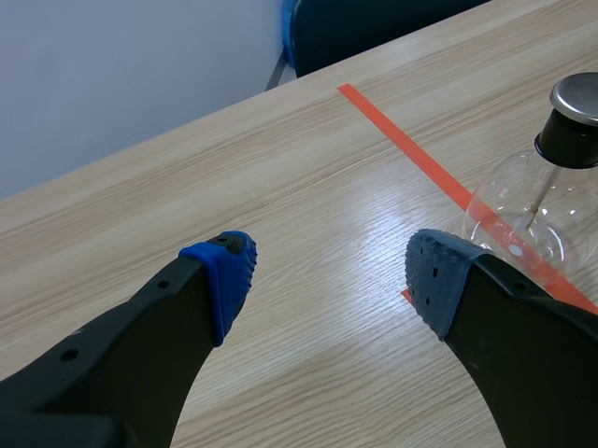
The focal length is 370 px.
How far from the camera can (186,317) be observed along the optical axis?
0.099 m

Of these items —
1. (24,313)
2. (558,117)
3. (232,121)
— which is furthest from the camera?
(232,121)

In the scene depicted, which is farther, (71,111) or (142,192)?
(71,111)

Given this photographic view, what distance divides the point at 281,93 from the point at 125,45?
1.885ft

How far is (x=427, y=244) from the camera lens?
0.409ft

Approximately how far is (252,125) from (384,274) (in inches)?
11.41

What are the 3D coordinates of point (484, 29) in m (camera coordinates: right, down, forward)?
(0.280, -0.310, 0.557)

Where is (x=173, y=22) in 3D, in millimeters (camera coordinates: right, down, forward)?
(-361, -588, 1023)

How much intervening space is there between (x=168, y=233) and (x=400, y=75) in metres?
0.382

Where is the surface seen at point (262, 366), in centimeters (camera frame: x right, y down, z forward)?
(-3.3, 11.1, 30.1)

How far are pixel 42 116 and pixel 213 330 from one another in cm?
80.7

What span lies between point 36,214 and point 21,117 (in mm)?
342

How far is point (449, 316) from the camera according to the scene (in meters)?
0.114

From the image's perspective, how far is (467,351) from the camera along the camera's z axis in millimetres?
108

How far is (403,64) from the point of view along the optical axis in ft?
1.753

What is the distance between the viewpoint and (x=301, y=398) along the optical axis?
0.281 meters

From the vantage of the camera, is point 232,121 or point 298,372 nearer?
point 298,372

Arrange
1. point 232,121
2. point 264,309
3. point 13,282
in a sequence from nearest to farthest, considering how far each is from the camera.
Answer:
point 264,309 < point 13,282 < point 232,121

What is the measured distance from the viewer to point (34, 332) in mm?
359

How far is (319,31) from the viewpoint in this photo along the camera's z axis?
578 millimetres

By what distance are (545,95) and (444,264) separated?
0.449m

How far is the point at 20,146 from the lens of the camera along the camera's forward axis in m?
0.680

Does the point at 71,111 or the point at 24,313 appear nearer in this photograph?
the point at 24,313
